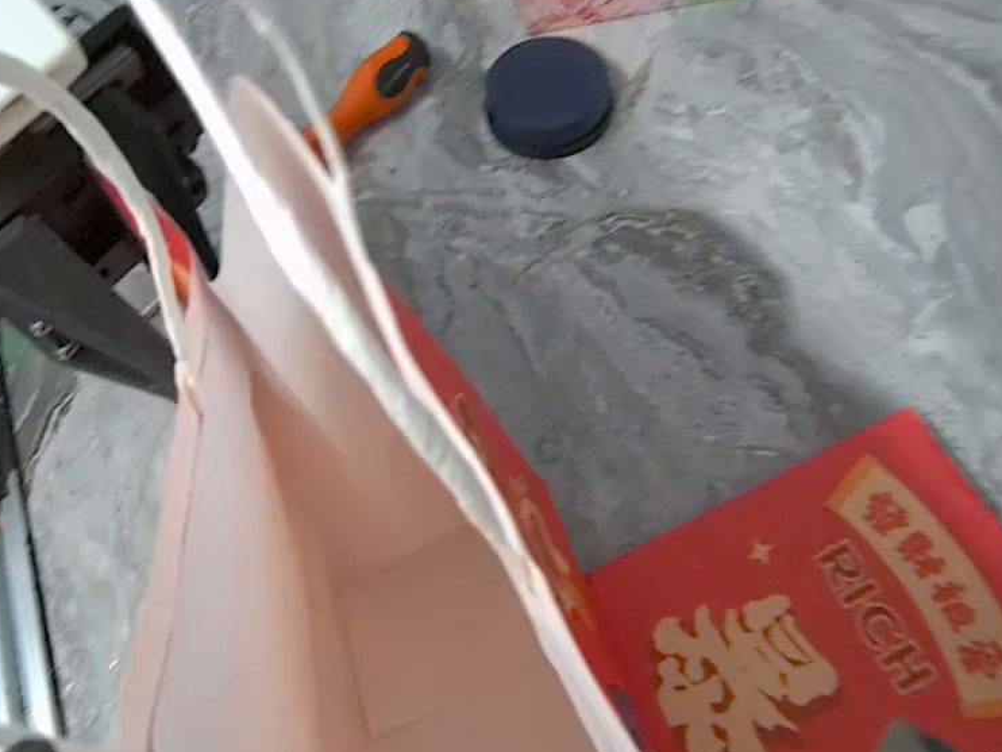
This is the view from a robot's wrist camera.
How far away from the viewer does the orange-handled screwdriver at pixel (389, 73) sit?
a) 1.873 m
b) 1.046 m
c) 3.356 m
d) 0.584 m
d)
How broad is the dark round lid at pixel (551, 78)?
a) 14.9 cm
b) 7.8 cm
b)
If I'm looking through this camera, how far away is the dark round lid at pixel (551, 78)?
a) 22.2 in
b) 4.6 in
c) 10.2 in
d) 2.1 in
a)
